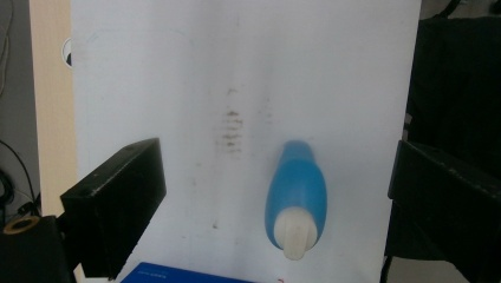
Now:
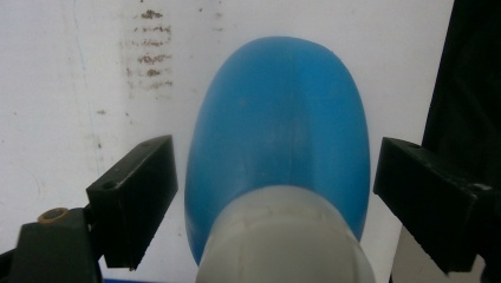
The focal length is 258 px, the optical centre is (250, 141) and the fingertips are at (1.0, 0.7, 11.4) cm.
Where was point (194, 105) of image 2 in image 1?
[252, 163]
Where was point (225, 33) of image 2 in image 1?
[272, 125]
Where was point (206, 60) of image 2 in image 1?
[260, 139]
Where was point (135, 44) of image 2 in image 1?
[221, 128]
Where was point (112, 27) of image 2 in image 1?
[210, 119]
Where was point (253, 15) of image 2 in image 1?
[288, 116]
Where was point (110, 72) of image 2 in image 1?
[206, 143]
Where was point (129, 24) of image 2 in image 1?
[219, 118]
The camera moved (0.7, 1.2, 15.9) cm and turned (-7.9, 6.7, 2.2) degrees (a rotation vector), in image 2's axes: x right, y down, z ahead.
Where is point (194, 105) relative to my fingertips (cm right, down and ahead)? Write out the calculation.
Match in image 1: (252, 163)
Lens distortion: small
Corrected for the turn = (252, 163) rotated by (7.9, -6.7, -2.2) degrees = (222, 128)
Parallax in x = 222 - 194 = 28 px
Pixels from centre = 222 - 250 = -28 px
Depth = (focal length · move right - pixels from centre · move ahead) / parallax = (258 · 0.7 - (-28) · 15.9) / 28 = (180.6 - (-445.2)) / 28 = 625.8 / 28 = 22.3 cm
Right of the camera = (x - centre x) · depth / focal length = (194 - 250) · 22.3 / 258 = -4.8 cm
Down from the camera = (y - centre y) · depth / focal length = (105 - 141) · 22.3 / 258 = -3.1 cm
Offset = (right, down, depth) - fingertips = (-4.8, -3.1, 22.3) - (1.0, 0.7, 11.4) = (-5.8, -3.8, 10.9) cm
Between the fingers? no
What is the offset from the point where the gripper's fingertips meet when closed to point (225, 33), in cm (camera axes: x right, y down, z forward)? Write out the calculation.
Match in image 1: (272, 125)
Lens distortion: small
Corrected for the turn = (272, 125) rotated by (7.9, -6.7, -2.2) degrees = (241, 89)
Parallax in y = 89 - 33 = 56 px
Pixels from centre = 89 - 141 = -52 px
Depth = (focal length · move down - pixels from centre · move ahead) / parallax = (258 · 1.2 - (-52) · 15.9) / 56 = (309.6 - (-826.8)) / 56 = 1136.4 / 56 = 20.3 cm
Right of the camera = (x - centre x) · depth / focal length = (225 - 250) · 20.3 / 258 = -2.0 cm
Down from the camera = (y - centre y) · depth / focal length = (33 - 141) · 20.3 / 258 = -8.5 cm
Offset = (right, down, depth) - fingertips = (-2.0, -8.5, 20.3) - (1.0, 0.7, 11.4) = (-3.0, -9.2, 8.9) cm
Between the fingers? no
